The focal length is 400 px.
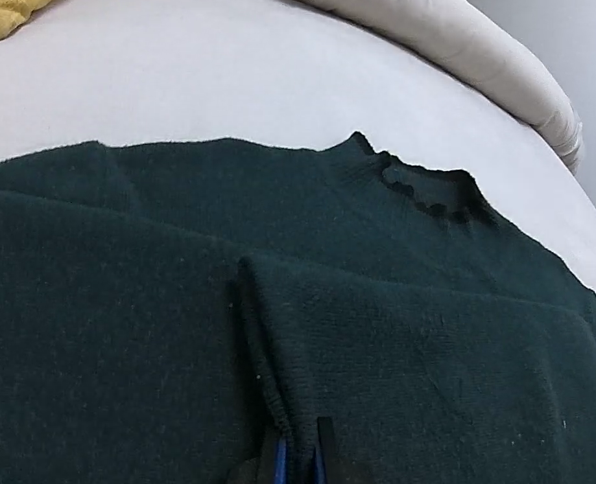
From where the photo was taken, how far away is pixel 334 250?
0.182 m

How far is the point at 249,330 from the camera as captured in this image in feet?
0.408

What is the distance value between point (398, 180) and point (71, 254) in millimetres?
195

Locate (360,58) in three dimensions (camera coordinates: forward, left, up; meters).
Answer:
(0.431, -0.072, 0.220)

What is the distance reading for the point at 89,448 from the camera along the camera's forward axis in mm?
83

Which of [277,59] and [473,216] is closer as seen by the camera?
[473,216]

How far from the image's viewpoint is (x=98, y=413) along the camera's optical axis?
0.090 metres

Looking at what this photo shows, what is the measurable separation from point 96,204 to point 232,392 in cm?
8.5

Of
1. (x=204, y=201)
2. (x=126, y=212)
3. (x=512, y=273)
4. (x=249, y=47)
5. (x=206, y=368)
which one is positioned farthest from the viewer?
(x=249, y=47)

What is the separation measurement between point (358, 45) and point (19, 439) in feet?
1.729

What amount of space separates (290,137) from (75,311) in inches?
6.85

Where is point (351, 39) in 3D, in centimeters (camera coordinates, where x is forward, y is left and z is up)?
(48.1, -7.0, 27.5)

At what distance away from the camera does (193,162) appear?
6.88 inches

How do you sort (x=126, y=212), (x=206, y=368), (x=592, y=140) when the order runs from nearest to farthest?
(x=206, y=368)
(x=126, y=212)
(x=592, y=140)

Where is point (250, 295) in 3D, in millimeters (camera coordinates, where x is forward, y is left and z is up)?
(131, 16, -18)

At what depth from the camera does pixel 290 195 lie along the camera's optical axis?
0.192 m

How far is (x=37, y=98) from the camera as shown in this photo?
17.9cm

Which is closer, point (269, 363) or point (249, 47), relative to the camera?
point (269, 363)

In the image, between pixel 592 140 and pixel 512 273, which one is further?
pixel 592 140

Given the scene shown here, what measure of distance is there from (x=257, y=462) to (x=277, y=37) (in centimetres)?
39.0

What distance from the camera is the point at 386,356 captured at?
5.49 inches

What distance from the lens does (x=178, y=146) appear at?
0.176 metres

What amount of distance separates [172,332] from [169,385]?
17mm
